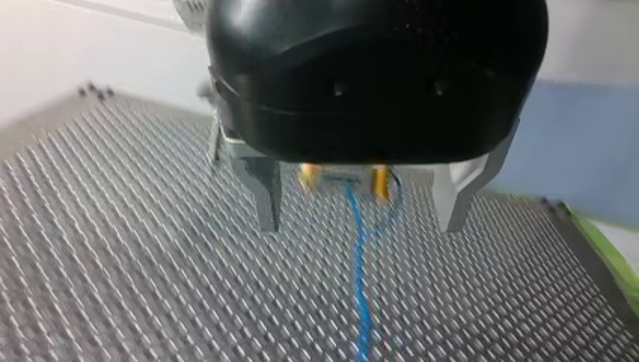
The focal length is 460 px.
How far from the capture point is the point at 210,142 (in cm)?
66.2

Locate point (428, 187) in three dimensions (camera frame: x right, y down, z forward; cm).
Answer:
(16.2, -1.2, 71.1)

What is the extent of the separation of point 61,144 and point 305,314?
0.382 m

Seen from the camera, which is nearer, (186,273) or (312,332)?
(312,332)

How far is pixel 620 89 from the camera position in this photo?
1.000 m

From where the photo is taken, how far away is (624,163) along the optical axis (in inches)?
40.74

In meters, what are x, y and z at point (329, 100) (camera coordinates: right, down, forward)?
(0.001, -0.017, 0.083)

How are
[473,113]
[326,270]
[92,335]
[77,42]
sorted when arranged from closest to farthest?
1. [473,113]
2. [92,335]
3. [326,270]
4. [77,42]

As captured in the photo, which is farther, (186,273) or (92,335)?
(186,273)

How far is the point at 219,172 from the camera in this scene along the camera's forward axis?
1.951 ft

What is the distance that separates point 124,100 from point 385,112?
0.730m

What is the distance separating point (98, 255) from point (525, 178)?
958mm

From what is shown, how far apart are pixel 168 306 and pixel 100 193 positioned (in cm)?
18.6

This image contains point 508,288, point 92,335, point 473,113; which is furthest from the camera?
point 508,288

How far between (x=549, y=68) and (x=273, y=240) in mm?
838

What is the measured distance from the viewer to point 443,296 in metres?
0.479

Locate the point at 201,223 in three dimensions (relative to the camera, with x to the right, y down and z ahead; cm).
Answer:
(-13.2, 3.1, 48.8)

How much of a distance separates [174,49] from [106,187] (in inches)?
20.85

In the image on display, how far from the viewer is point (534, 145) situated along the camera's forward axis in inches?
43.10

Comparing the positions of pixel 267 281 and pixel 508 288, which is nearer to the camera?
pixel 267 281

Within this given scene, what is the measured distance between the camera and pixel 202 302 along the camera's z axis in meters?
0.390

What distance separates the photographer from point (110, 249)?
420 mm

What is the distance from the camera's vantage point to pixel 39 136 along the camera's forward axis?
56.6cm
